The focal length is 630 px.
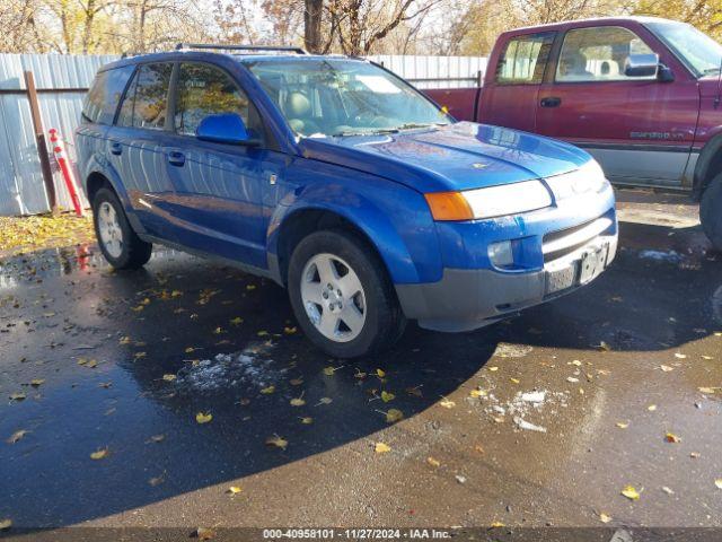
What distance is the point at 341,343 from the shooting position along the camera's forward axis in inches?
157

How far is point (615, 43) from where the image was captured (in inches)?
252

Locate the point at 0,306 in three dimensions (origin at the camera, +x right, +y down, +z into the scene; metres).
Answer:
(-3.15, 0.31, 5.54)

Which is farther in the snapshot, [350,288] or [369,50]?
[369,50]

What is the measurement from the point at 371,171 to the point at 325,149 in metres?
0.43

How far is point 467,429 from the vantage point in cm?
324

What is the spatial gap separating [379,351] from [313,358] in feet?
1.65

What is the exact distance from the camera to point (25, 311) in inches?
212

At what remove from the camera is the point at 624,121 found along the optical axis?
6270 millimetres

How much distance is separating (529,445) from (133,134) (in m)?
4.10

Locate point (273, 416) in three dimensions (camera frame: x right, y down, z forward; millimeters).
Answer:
(-477, 791, 3457)

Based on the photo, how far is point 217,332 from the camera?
4664 millimetres

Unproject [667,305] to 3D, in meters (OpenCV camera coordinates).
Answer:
(2.31, 0.26, 4.79)

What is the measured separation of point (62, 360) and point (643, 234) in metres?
5.78

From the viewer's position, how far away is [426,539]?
2.51 metres

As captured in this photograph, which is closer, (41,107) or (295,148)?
(295,148)

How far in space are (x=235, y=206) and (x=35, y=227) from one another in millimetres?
5440

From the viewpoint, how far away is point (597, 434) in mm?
3148

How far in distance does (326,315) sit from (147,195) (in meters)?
2.27

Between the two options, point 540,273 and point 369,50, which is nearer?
point 540,273

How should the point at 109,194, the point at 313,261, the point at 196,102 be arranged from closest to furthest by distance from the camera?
the point at 313,261, the point at 196,102, the point at 109,194

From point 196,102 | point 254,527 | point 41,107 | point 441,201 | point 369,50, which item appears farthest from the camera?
point 369,50

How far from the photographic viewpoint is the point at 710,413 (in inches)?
130
